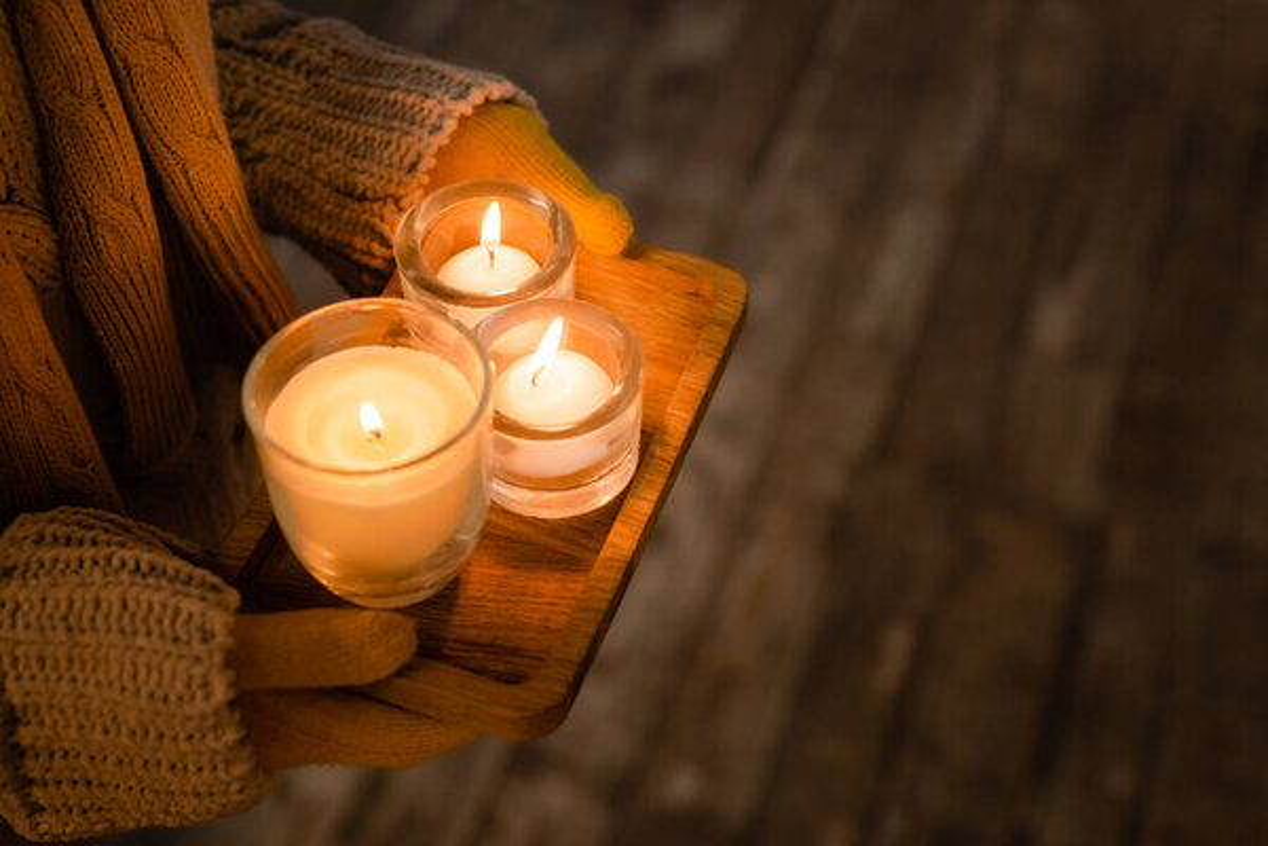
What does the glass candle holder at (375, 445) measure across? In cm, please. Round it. 7
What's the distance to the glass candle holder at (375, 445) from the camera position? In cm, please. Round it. 61
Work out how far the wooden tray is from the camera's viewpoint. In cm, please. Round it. 65
